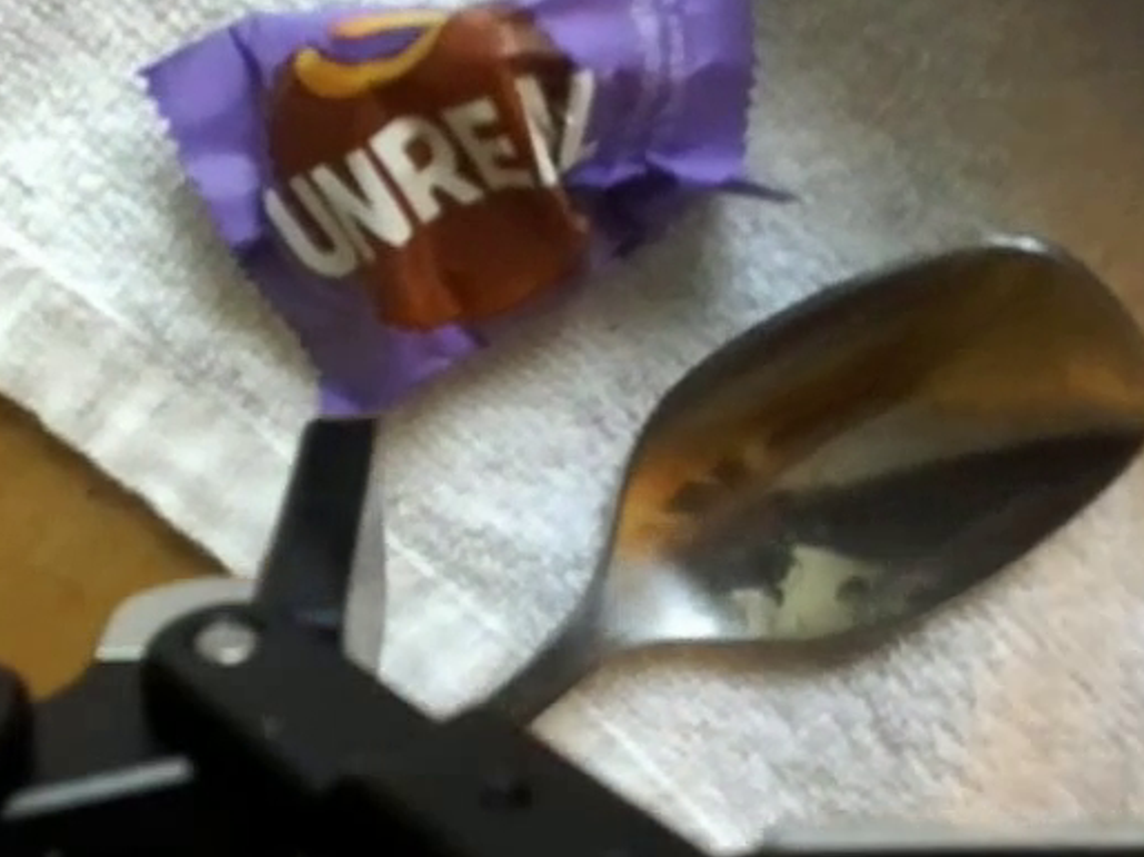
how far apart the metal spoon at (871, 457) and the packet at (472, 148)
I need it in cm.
5.3 cm
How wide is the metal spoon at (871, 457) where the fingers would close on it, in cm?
3.7 cm
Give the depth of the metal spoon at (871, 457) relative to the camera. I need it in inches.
6.7 in
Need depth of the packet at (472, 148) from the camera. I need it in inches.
6.4 in
